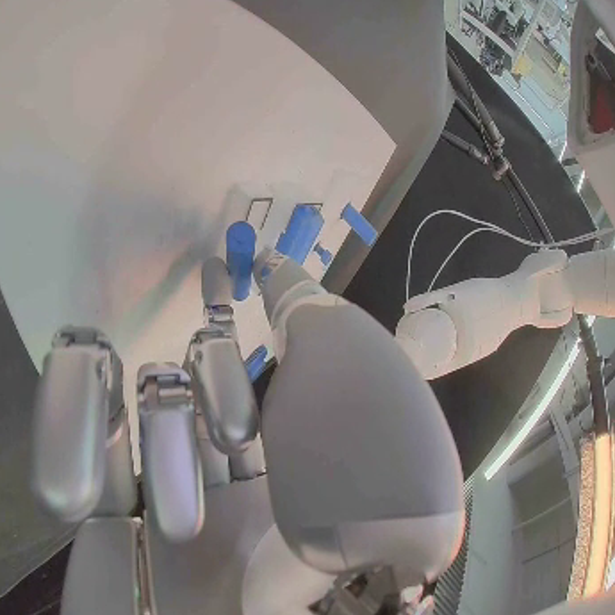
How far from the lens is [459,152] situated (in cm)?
59.2

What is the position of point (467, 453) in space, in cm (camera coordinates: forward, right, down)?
(91.4, 76.7, 51.2)

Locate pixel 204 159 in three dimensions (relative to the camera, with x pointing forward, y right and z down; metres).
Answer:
(0.091, -0.042, -0.052)

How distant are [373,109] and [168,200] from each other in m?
0.188

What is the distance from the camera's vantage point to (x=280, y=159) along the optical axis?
13.3 cm

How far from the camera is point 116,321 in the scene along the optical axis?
0.314 feet

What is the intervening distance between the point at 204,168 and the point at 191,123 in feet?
0.064

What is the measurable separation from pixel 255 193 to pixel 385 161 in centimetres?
24.2

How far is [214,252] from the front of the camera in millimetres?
134

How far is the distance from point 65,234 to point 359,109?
199 millimetres

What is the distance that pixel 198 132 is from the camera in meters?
0.081

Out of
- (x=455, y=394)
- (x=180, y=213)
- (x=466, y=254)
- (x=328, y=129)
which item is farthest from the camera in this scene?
(x=455, y=394)

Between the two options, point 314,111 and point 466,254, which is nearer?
point 314,111

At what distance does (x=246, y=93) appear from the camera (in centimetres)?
8.7

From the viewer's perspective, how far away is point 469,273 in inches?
27.16

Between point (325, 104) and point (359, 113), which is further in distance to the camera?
point (359, 113)

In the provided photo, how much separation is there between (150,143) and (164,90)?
0.053 feet

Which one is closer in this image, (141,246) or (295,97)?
(141,246)

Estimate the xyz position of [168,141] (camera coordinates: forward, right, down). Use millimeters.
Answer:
(72, -49, -51)

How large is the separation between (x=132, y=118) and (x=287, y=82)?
7.6 cm

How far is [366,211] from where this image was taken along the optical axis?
1.246ft

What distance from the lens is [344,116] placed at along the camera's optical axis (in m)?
0.159

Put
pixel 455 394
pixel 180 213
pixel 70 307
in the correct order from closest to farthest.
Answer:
pixel 70 307 < pixel 180 213 < pixel 455 394
